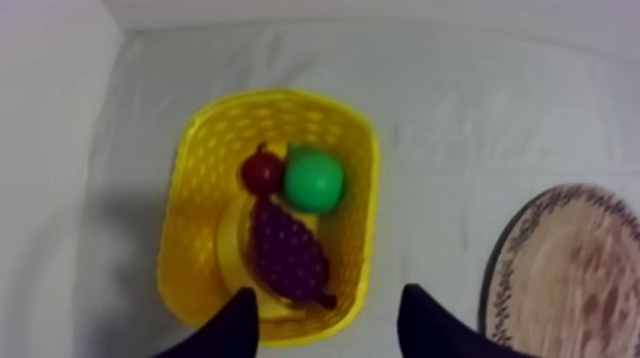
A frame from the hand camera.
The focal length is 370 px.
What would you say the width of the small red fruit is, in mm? 50mm
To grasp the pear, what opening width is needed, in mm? 66mm
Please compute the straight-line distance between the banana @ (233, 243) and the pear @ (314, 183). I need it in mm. 114mm
